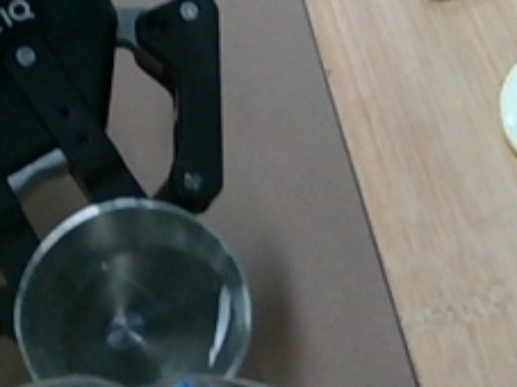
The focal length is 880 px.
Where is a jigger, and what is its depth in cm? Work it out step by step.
Position in the image: (133, 299)
Edges: (19, 292), (249, 292)
Size in pixels = 249 - 19 = 230 px
Physical size ≈ 5.1 cm
Distance from the camera = focal length · physical size / size in pixels = 880 · 5.1 / 230 = 19.5 cm
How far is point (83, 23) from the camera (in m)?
0.22
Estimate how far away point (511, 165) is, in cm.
29.3
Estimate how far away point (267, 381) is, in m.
0.31
